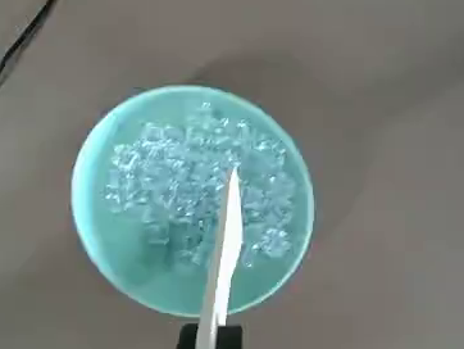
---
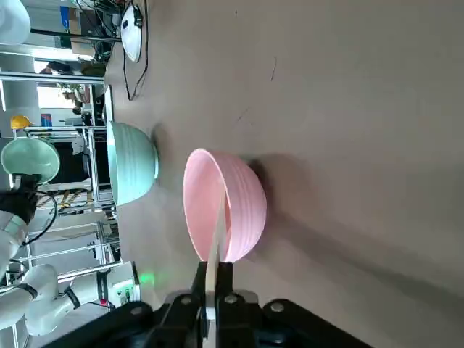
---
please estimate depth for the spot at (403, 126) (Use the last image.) Maybe 6.1 inches.
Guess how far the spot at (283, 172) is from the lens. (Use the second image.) 9.9 inches, roughly.
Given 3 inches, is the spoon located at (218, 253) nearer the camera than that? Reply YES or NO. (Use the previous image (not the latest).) NO.
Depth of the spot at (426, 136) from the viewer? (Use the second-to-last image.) Around 18.1 inches.
